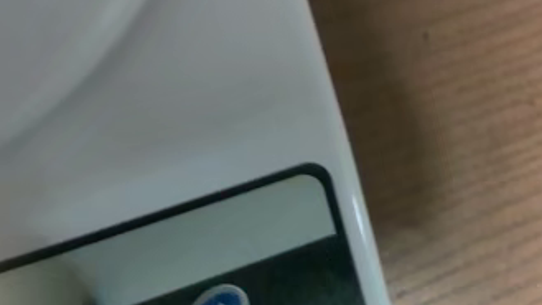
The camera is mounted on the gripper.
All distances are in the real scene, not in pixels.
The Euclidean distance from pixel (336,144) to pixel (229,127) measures 20 mm.
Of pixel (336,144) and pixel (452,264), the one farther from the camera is pixel (452,264).
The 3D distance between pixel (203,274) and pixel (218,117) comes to 29 mm.
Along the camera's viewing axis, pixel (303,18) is 99 mm out.
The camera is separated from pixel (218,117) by 97 mm.
